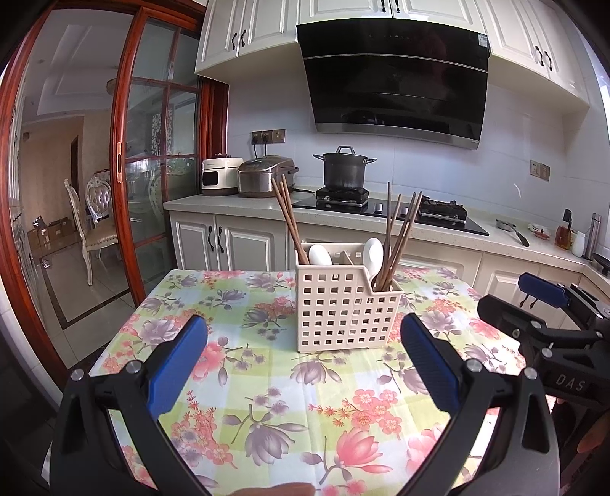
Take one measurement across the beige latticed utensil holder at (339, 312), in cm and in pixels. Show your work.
Physical size ≈ 15.9 cm
Edges: (348, 243), (349, 348)
Size in the image = √((349 - 348)² + (348 - 243)²) = 105 px
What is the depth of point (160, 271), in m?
1.382
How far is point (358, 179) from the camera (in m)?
0.992
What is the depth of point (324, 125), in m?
1.161
